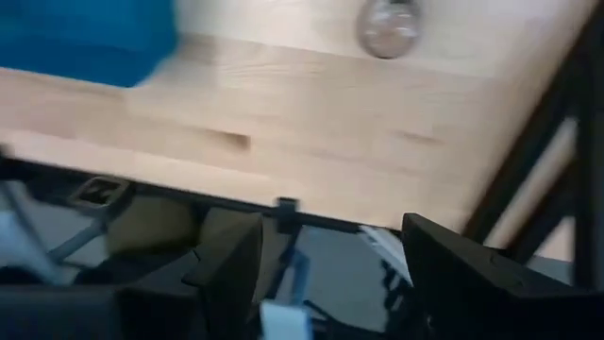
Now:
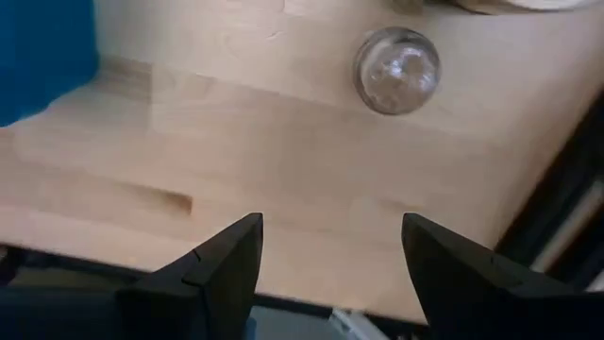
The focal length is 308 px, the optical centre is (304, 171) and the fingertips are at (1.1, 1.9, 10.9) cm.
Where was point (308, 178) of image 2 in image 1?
[335, 117]
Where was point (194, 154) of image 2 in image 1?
[249, 103]
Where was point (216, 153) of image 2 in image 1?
[265, 101]
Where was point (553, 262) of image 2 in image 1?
[543, 182]
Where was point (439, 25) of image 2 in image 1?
out of view
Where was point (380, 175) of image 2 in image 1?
[392, 111]
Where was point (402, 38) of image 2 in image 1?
out of view
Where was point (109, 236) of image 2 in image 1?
[191, 170]
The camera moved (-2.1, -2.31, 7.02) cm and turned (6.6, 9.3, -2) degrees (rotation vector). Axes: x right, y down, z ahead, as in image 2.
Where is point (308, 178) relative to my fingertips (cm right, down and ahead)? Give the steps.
Match in image 1: (335, 117)
Lens distortion: small
With the camera's turn undone = (335, 117) rotated by (-6.6, -9.3, 2) degrees = (286, 153)
Disparity in y = 153 - 178 = -25 px
Pixels from centre = 153 - 171 = -18 px
Depth = (focal length * move down - pixels from centre * move ahead) / disparity = (308 * (-2.31) - (-18) * 7.02) / (-25) = (-711.48 - (-126.36)) / (-25) = -585.12 / (-25) = 23.4 cm
Right of the camera = (x - centre x) * depth / focal length = (308 - 304) * 23.4 / 308 = 0.3 cm
Down from the camera = (y - centre y) * depth / focal length = (178 - 171) * 23.4 / 308 = 0.5 cm
Offset = (right, down, depth) - fingertips = (0.3, 0.5, 23.4) - (1.1, 1.9, 10.9) = (-0.8, -1.4, 12.5) cm
Is that point where the fingertips would close? no
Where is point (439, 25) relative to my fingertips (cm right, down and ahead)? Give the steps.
Match in image 1: out of view, so can't triangulate
Depth by eye ~ 18.0 cm
Right of the camera = (x - centre x) * depth / focal length = (439 - 304) * 18.0 / 308 = 7.9 cm
Down from the camera = (y - centre y) * depth / focal length = (25 - 171) * 18.0 / 308 = -8.5 cm
Offset = (right, down, depth) - fingertips = (7.9, -8.5, 18.0) - (1.1, 1.9, 10.9) = (6.8, -10.4, 7.1) cm
Is that point where the fingertips would close? no
